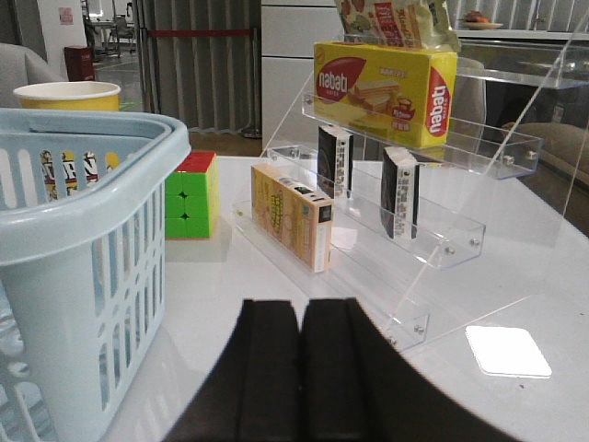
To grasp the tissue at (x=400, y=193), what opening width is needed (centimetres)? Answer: Just about 3.4 cm.
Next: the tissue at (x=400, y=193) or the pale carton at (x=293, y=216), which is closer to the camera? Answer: I'd say the tissue.
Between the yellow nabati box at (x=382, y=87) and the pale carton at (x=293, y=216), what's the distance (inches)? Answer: I get 6.7 in.
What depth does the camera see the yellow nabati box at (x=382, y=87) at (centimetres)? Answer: It's 48.2 cm away.
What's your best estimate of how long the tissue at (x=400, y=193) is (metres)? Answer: close to 0.084 m
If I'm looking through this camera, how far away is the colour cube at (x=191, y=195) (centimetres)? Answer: The colour cube at (x=191, y=195) sits about 55.7 cm away.
